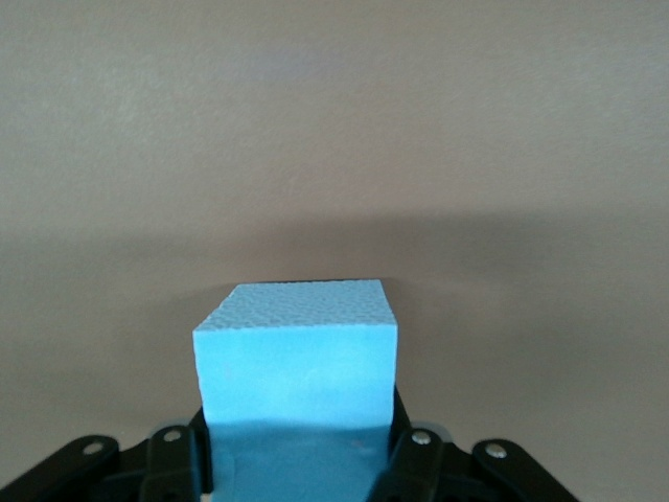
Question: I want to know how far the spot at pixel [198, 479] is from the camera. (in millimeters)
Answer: About 98 millimeters

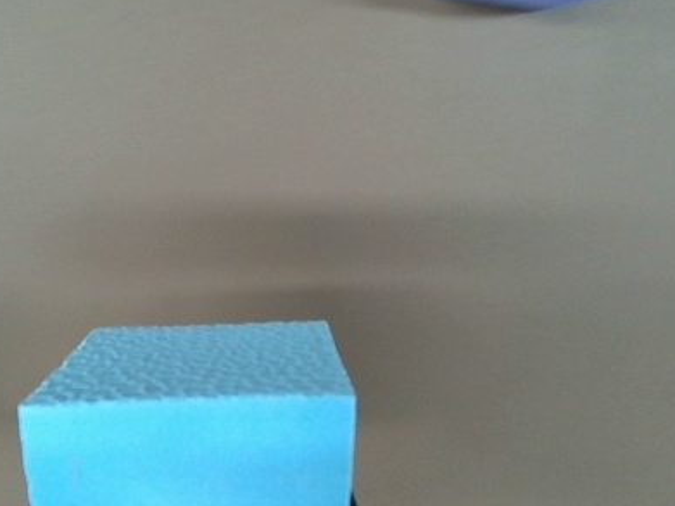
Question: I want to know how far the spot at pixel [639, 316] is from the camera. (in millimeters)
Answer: About 393 millimeters

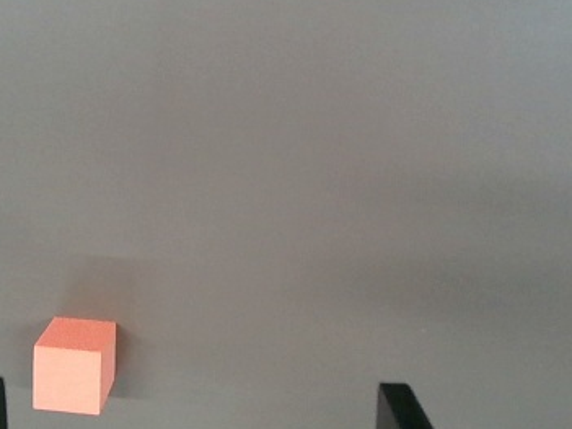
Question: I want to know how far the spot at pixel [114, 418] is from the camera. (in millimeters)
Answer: About 631 millimeters

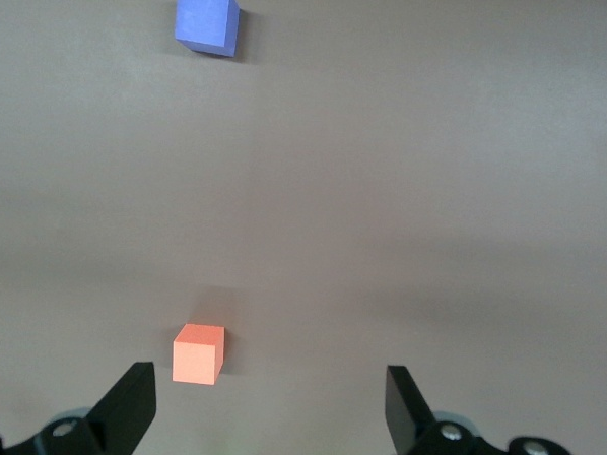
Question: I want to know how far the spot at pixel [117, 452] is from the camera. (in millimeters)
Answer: About 120 millimeters

